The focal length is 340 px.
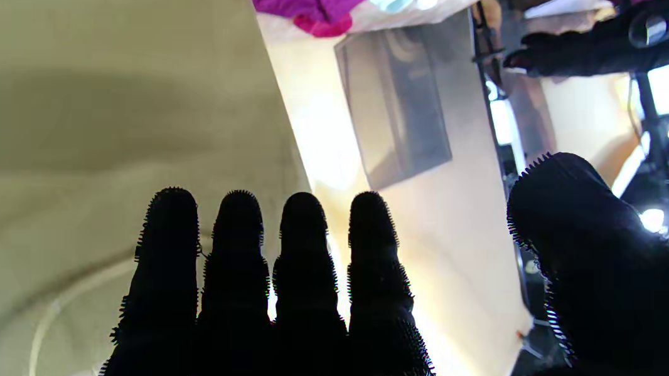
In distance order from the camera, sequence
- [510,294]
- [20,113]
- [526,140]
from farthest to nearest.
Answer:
[526,140] → [510,294] → [20,113]

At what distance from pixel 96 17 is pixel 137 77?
0.029m

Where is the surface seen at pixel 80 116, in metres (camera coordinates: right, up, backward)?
(-0.105, 0.030, -0.132)

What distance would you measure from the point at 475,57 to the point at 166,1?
113.9 centimetres

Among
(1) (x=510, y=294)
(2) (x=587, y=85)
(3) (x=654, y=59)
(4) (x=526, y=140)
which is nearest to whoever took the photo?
(3) (x=654, y=59)

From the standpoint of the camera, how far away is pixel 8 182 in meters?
0.120

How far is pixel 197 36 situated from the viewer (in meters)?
0.159

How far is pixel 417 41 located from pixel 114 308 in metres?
0.998

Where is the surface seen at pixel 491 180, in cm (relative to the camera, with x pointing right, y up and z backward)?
(51.2, 2.5, -117.2)

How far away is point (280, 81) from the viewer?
724 mm

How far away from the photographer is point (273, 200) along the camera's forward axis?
180mm

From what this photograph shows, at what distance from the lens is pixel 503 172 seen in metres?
1.206

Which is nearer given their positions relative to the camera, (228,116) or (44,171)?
(44,171)

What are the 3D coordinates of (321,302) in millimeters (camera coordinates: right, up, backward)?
(-4, -32, -96)

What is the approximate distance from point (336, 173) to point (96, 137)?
2.282 feet

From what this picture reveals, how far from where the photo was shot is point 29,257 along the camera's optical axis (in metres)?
0.124

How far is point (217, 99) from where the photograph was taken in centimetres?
16.3

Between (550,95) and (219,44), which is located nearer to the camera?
(219,44)

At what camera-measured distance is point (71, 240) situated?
0.132 m

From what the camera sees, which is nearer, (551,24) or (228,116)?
(228,116)

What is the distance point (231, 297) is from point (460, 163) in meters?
1.090

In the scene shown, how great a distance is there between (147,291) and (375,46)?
2.964 ft

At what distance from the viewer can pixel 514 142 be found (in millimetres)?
1506
